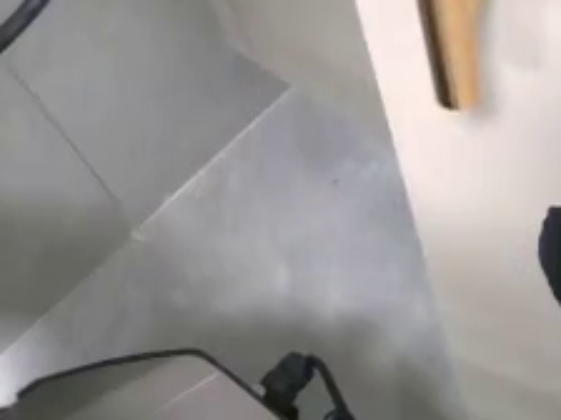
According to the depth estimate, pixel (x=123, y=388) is 73.0 centimetres from the camera.
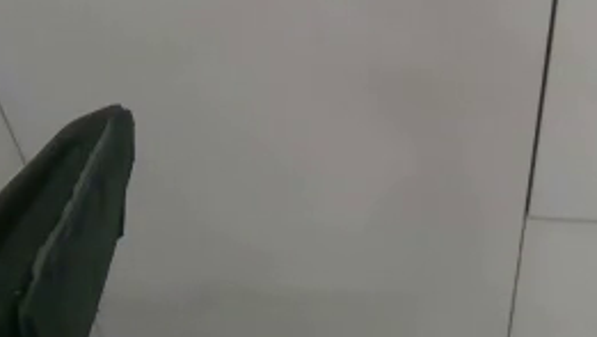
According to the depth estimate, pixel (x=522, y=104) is 45.8 centimetres from the camera.
